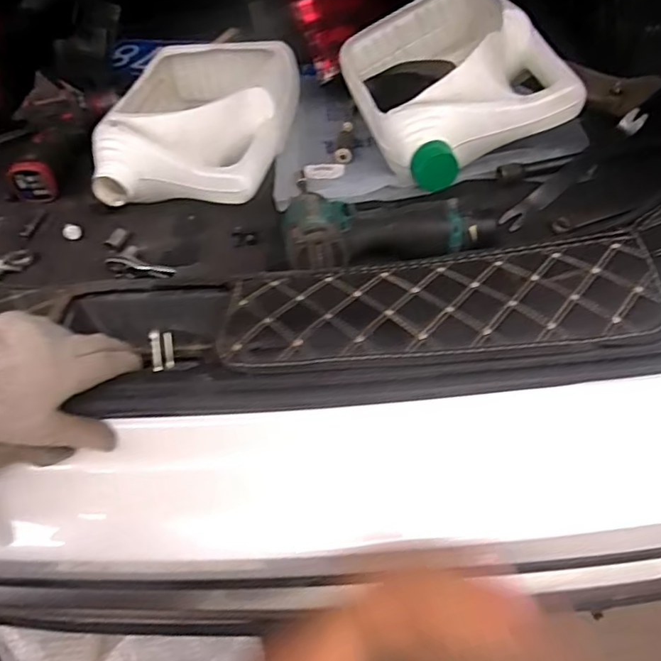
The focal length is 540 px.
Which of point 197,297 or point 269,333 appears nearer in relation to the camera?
point 269,333

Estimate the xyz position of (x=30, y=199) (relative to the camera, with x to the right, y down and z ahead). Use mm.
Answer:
(-383, -167, 697)

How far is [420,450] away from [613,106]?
0.54 metres

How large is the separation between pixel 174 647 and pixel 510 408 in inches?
25.56

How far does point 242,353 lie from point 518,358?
21.7 centimetres

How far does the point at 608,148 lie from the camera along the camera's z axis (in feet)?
2.07

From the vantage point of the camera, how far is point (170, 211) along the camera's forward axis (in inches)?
26.26

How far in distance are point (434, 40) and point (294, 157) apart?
259mm

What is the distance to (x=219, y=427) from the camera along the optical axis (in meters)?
0.44

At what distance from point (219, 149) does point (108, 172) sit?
5.12 inches

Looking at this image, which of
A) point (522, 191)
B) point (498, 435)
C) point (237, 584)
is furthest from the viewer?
point (522, 191)

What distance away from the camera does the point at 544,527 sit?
40.6 cm

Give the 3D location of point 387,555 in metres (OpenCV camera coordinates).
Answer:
(0.044, 0.173, 0.413)

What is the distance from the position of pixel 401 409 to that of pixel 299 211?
8.96 inches

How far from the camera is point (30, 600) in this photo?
0.53m

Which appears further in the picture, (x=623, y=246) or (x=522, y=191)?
(x=522, y=191)

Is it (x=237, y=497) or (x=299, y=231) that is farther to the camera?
(x=299, y=231)

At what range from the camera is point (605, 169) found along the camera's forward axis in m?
0.62

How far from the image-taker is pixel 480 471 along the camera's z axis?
420 millimetres

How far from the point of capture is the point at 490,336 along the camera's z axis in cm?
42.6

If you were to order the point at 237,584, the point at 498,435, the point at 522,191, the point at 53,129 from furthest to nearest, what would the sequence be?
the point at 53,129, the point at 522,191, the point at 237,584, the point at 498,435

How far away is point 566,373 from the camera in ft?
1.35

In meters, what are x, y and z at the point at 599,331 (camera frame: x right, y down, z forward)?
(0.210, 0.001, 0.422)
